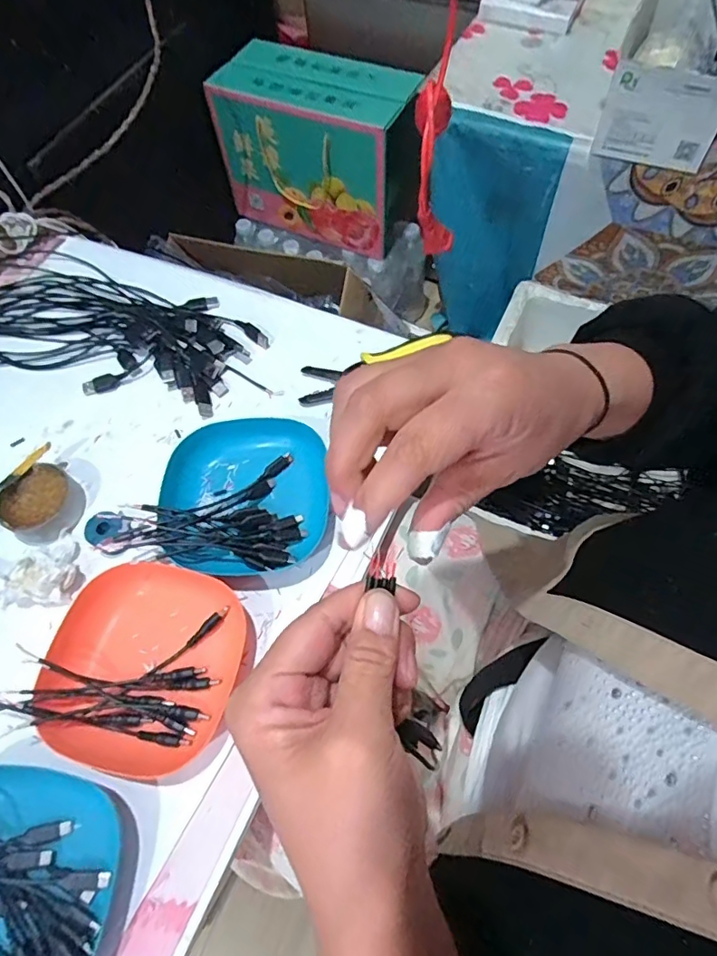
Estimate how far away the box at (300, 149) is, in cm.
96.0
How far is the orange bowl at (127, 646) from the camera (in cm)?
39.2
